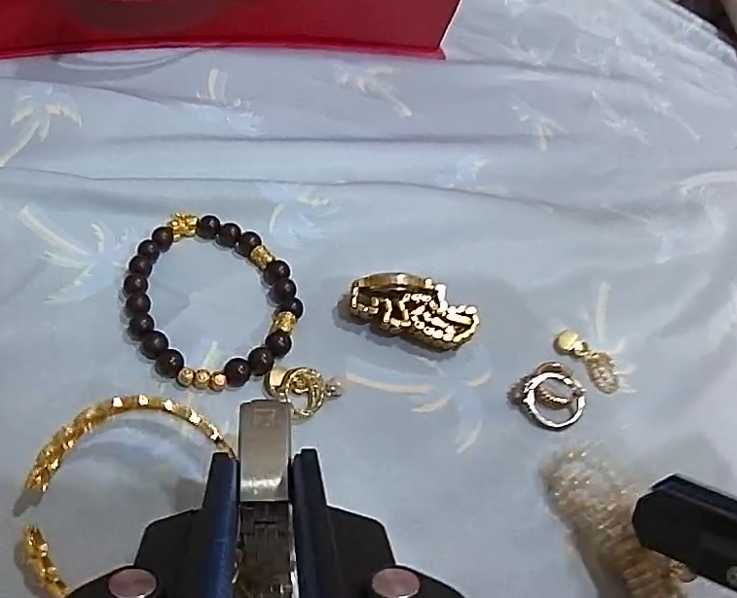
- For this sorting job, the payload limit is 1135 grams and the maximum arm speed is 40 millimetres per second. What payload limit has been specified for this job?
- The specified payload limit is 1135 grams.
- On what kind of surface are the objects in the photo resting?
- A pale blue patterned cloth
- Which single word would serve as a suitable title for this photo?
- Jewellery
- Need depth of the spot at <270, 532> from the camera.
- roughly 10.9 cm
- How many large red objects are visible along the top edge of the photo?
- One red object
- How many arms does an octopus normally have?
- An octopus normally has eight arms.
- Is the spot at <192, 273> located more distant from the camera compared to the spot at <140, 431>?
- yes
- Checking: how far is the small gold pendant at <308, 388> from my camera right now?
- roughly 17.6 cm
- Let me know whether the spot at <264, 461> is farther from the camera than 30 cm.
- no
